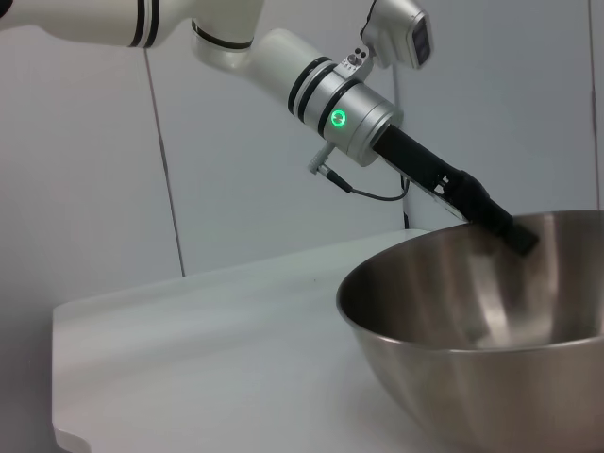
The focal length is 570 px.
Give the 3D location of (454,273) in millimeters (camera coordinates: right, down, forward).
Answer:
(119, 37, 466)

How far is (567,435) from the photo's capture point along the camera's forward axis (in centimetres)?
28.8

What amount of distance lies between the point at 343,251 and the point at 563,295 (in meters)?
0.511

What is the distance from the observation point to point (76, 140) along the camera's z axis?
2.588ft

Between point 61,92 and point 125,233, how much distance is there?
0.690 ft

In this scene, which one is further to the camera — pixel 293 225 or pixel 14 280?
pixel 293 225

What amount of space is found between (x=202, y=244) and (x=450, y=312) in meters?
0.507

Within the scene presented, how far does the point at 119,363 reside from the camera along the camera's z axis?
548mm

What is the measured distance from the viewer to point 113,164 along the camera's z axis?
812 mm

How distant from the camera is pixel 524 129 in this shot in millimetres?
743

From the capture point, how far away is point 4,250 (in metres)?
0.775

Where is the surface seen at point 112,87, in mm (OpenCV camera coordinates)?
(-270, -194, 794)

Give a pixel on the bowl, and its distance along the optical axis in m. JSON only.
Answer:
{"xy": [471, 329], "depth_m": 0.452}

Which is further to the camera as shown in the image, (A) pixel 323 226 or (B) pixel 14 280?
(A) pixel 323 226

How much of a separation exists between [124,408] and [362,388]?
18.8cm

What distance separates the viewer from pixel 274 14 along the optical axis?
0.863 meters

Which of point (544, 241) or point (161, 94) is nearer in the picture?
point (544, 241)

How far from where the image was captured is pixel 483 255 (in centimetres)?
46.4
